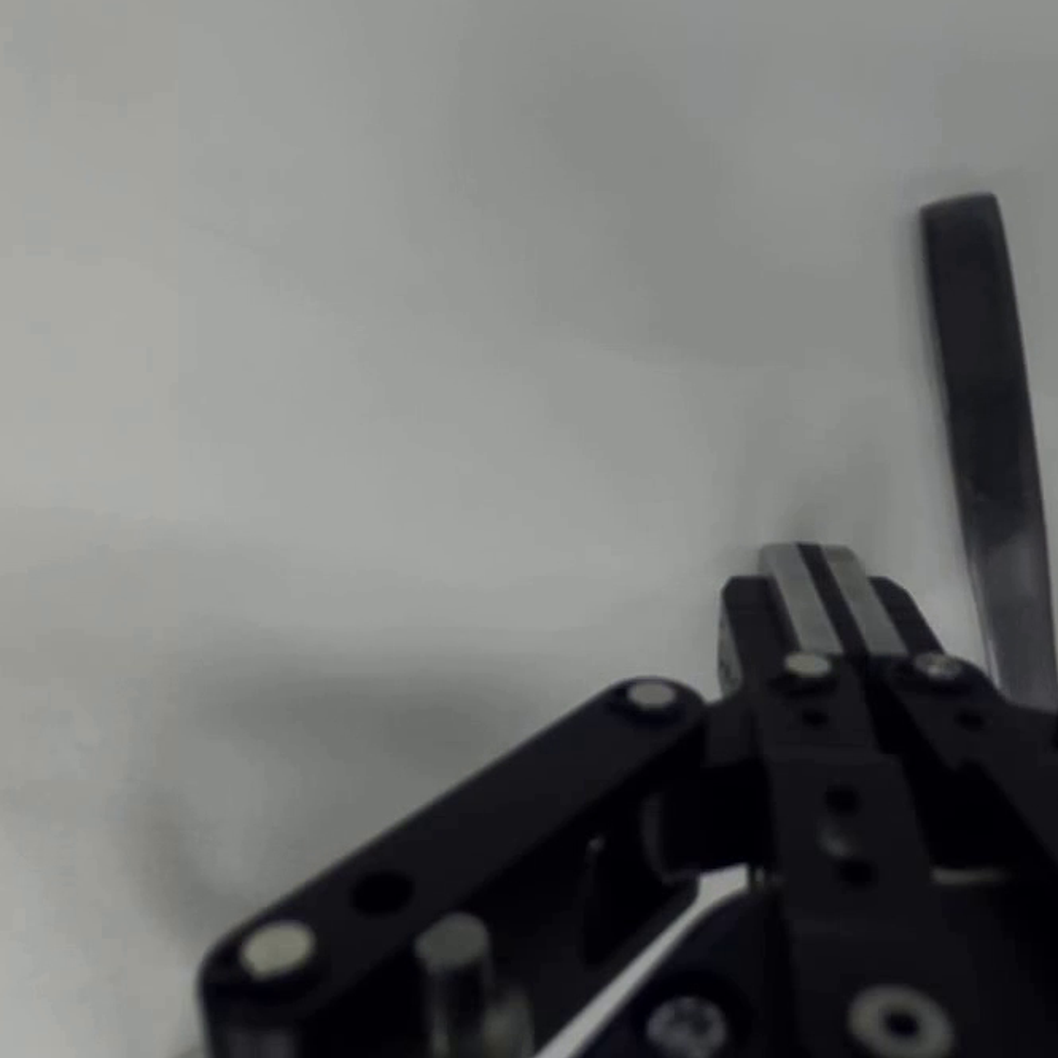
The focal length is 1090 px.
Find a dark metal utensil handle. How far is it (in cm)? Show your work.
Position in the image: (985, 390)
Edge pixels: (949, 459), (1036, 446)
Apparent span = √((1036 − 949)² + (459 − 446)²) = 88 px
Real span ≈ 1.2 cm
Distance from the camera = focal length × real span ÷ apparent span = 1090 × 1.2 ÷ 88 = 14.9 cm
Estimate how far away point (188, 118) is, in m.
0.148
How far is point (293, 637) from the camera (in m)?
0.180
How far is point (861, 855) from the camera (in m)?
0.087
